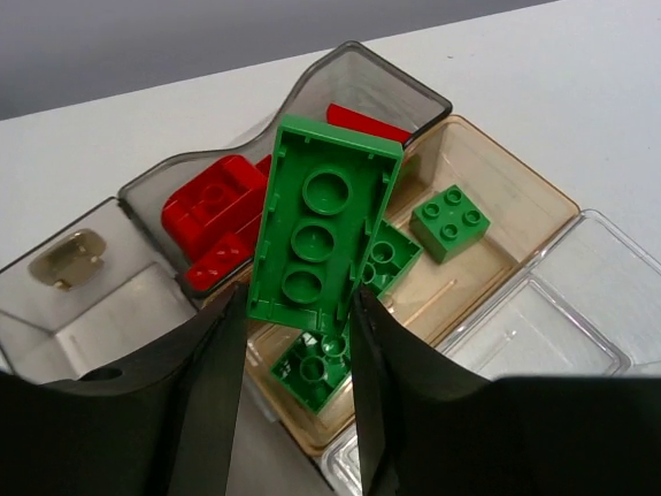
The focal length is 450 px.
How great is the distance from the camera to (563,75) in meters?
0.329

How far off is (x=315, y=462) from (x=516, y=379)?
151 mm

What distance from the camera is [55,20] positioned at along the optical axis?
1.030 ft

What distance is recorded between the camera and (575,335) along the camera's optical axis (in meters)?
0.247

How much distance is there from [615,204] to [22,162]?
1.310 ft

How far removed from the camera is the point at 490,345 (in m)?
0.246

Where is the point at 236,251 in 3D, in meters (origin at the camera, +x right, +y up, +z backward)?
(-0.047, -0.002, -0.226)

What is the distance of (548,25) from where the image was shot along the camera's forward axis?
35.2 cm

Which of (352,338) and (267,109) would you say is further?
(267,109)

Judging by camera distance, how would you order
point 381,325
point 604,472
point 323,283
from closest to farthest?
point 604,472 → point 381,325 → point 323,283

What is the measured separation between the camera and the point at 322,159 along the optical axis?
0.389 ft

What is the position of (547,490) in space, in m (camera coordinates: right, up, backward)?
(0.015, -0.017, -0.031)

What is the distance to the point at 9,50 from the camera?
0.324 metres

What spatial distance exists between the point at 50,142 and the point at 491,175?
0.302m

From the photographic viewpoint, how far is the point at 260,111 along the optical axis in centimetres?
32.4

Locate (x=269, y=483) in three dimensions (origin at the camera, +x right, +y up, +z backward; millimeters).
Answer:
(-30, -116, -220)

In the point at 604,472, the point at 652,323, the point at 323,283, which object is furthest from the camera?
the point at 652,323

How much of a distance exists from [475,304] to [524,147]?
11.9 cm

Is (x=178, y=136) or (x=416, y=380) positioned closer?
(x=416, y=380)

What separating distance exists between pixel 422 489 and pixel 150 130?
318mm

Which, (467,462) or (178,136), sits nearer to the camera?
(467,462)

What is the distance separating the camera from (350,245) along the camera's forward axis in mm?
131

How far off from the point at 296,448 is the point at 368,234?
0.490 feet
